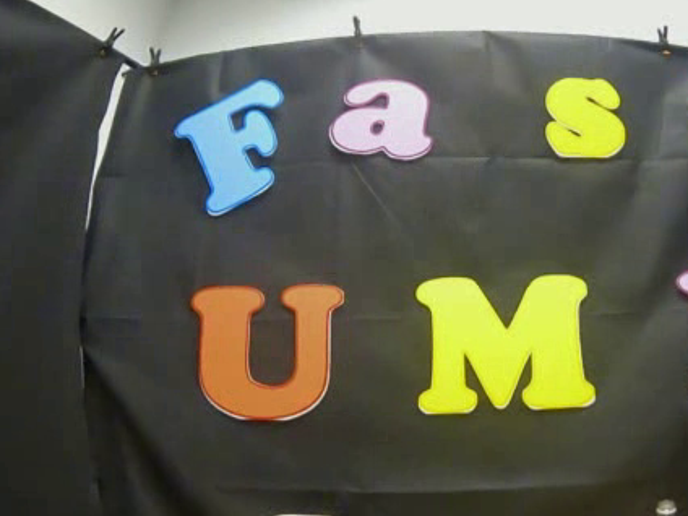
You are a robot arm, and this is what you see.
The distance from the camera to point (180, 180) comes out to 117.3 cm.
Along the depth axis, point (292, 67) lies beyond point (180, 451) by 30.9 cm.
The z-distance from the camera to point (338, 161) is 113.2 cm.
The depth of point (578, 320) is 92.3 cm.
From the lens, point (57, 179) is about 107.9 cm away.
